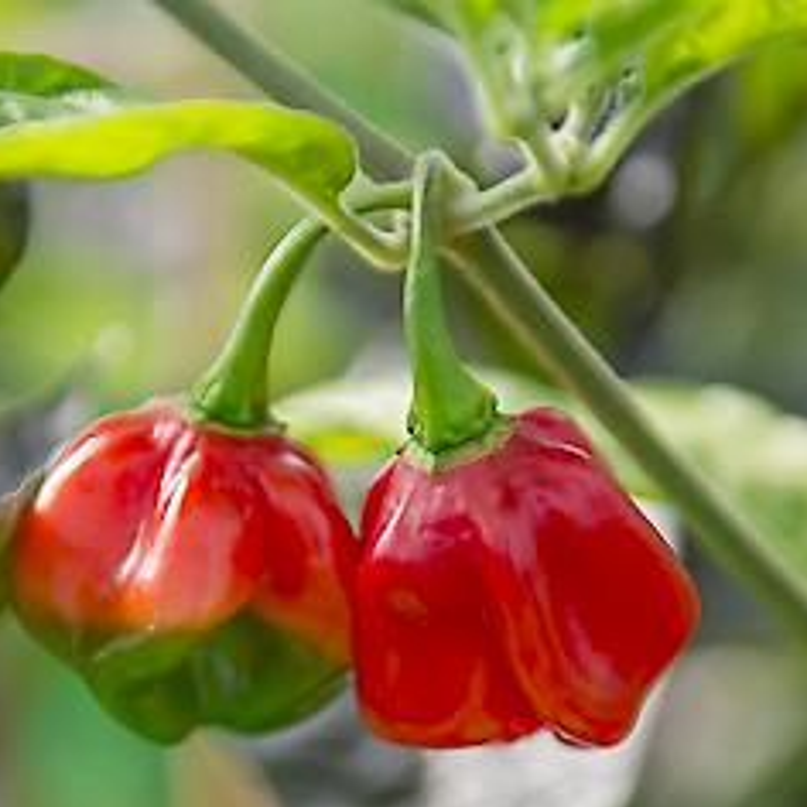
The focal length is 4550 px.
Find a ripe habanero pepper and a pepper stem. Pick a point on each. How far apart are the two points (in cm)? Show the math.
Ripe habanero pepper: pixel (504, 565), depth ≈ 49.2 cm
Pepper stem: pixel (432, 336), depth ≈ 48.2 cm
Offset in the image plane ≈ 2.5 cm
Depth offset = 49.2 - 48.2 = 1.0 cm
Total distance = sqrt(offset in the image plane^2 + depth offset^2) = sqrt(2.5^2 + 1.0^2) = 2.7 cm
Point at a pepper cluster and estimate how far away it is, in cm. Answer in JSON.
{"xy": [316, 600], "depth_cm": 50.5}
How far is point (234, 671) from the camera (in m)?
0.50
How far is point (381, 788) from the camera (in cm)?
61.8
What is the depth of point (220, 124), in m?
0.43
